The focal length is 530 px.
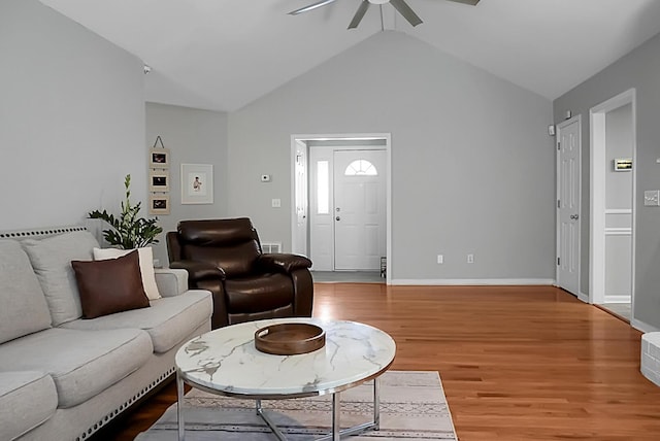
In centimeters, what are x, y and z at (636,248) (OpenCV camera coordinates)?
(265, 24, 455)

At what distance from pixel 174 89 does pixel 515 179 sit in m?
4.41

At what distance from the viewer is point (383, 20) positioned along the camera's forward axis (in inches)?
256

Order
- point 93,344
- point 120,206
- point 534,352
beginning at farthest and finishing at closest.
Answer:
point 120,206, point 534,352, point 93,344

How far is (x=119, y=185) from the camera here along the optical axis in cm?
460

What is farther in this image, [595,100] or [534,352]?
[595,100]

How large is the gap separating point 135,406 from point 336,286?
437 centimetres

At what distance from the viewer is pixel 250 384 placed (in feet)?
6.33

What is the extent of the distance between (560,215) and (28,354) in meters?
6.12

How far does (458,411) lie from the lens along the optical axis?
2.81 metres

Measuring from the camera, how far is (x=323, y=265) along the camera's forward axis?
8.76 metres

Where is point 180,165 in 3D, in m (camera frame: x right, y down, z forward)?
(-1.97, -0.73, 6.96)

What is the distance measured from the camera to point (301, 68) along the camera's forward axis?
6.93 m

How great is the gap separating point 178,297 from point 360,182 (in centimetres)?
551

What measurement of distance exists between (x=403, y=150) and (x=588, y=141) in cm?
226

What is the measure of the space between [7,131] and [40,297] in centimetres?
118

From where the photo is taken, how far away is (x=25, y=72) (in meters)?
3.39

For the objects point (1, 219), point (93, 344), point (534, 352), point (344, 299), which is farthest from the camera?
point (344, 299)

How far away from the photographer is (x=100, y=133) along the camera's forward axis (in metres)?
4.28

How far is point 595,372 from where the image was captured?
3414 mm

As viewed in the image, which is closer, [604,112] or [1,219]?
[1,219]

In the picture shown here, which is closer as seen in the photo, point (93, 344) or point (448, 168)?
point (93, 344)

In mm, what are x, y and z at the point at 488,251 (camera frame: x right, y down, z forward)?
(2092, 416, 6969)
